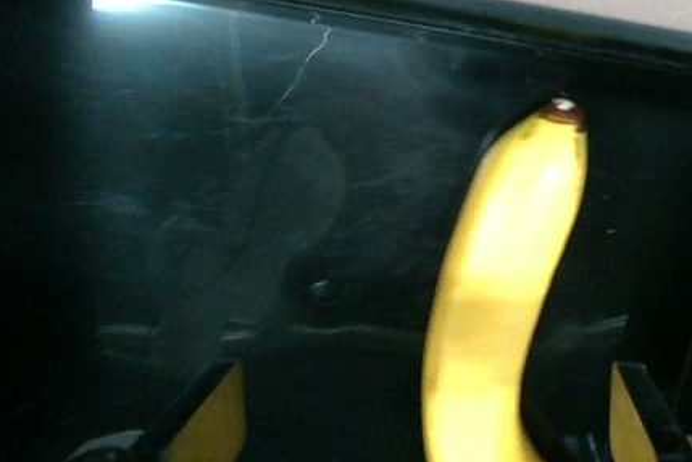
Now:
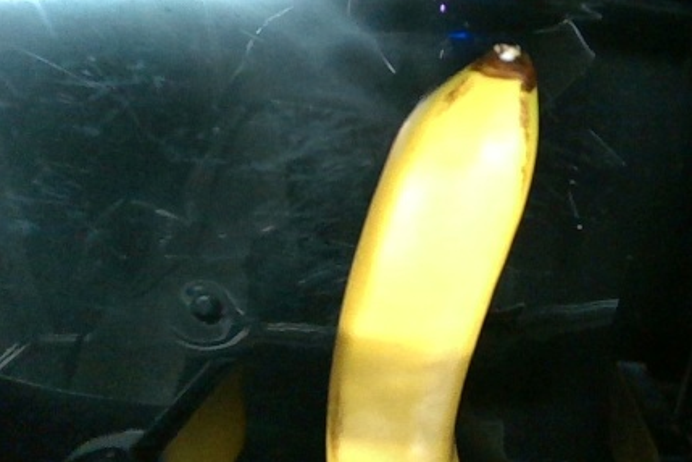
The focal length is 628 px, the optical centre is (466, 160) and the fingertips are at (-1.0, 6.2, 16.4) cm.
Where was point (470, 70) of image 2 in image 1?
[536, 117]
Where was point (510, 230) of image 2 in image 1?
[566, 232]
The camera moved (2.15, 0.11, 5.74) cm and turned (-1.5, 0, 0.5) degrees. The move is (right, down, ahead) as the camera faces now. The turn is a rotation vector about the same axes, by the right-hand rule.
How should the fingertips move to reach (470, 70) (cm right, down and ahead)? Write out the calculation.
In image 1: (536, 117)
Lens distortion: small
With the camera's turn undone = (536, 117) rotated by (1.5, 0, -0.5) degrees = (536, 100)
Shift in x = 536 - 470 = 66 px
Pixels from centre = 536 - 466 = 70 px
Depth = (focal length * move right - pixels from centre * move ahead) / shift = (628 * 2.15 - 70 * 5.74) / 66 = (1350.2 - 401.8) / 66 = 948.4 / 66 = 14.4 cm
Right of the camera = (x - centre x) * depth / focal length = (470 - 466) * 14.4 / 628 = 0.1 cm
Down from the camera = (y - centre y) * depth / focal length = (70 - 160) * 14.4 / 628 = -2.1 cm
From the fingertips = (right, down, depth) - fingertips = (0.1, -2.1, 14.4) - (-1.0, 6.2, 16.4) = (1.1, -8.3, -2.0) cm
Between the fingers? no
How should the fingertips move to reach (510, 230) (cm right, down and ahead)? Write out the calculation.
In image 1: (566, 232)
Lens distortion: small
With the camera's turn undone = (566, 232) rotated by (1.5, 0, -0.5) degrees = (566, 215)
Shift in x = 566 - 510 = 56 px
Pixels from centre = 566 - 466 = 100 px
Depth = (focal length * move right - pixels from centre * move ahead) / shift = (628 * 2.15 - 100 * 5.74) / 56 = (1350.2 - 574) / 56 = 776.2 / 56 = 13.9 cm
Right of the camera = (x - centre x) * depth / focal length = (510 - 466) * 13.9 / 628 = 1.0 cm
Down from the camera = (y - centre y) * depth / focal length = (230 - 160) * 13.9 / 628 = 1.5 cm
From the fingertips = (right, down, depth) - fingertips = (1.0, 1.5, 13.9) - (-1.0, 6.2, 16.4) = (2.0, -4.7, -2.5) cm
Between the fingers? no
